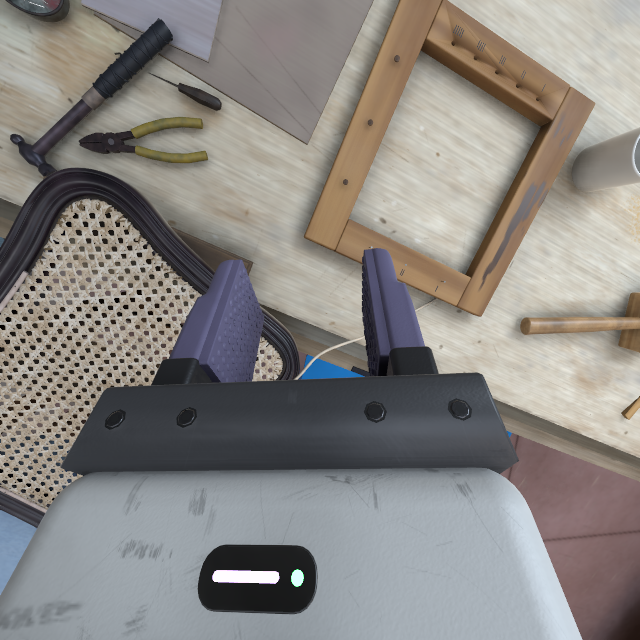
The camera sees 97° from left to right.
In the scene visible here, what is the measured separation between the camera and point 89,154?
413 mm

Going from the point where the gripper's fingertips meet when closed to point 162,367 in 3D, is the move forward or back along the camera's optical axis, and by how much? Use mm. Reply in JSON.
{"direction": "back", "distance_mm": 48}

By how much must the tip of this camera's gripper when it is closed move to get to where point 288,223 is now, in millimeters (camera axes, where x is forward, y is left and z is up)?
(335, 46, 144)

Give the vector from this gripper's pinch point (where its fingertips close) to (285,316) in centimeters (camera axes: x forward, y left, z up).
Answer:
(42.5, 6.2, -0.8)

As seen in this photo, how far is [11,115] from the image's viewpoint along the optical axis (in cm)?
39.3

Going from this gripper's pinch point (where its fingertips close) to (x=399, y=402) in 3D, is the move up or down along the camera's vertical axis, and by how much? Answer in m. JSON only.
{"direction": "down", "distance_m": 0.033}

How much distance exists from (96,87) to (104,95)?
10mm

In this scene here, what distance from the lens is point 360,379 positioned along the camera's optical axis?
0.07 meters

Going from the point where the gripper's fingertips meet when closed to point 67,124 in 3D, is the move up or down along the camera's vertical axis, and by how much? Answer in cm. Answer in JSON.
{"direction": "up", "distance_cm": 25.3}

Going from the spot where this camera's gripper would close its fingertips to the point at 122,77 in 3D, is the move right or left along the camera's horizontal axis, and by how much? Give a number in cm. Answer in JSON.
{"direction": "left", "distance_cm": 26.0}

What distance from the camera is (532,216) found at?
1.578 feet

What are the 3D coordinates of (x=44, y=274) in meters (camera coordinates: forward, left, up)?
(0.372, 0.364, 0.060)

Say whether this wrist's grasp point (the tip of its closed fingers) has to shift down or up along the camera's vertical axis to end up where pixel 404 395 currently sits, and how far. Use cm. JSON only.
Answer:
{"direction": "down", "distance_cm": 3.2}

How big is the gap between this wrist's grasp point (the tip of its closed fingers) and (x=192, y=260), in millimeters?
301

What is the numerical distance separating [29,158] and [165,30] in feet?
0.83

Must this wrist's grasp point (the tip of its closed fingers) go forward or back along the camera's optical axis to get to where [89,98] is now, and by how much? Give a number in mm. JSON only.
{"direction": "forward", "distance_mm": 250}

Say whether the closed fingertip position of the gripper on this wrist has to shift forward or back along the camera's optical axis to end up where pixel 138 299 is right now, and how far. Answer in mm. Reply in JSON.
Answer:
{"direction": "forward", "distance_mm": 247}

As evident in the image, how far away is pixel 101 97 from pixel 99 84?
14 millimetres

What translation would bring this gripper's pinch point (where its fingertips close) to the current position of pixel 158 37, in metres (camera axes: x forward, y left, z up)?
(0.240, 0.206, 0.356)

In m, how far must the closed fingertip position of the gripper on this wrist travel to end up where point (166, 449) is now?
0.09
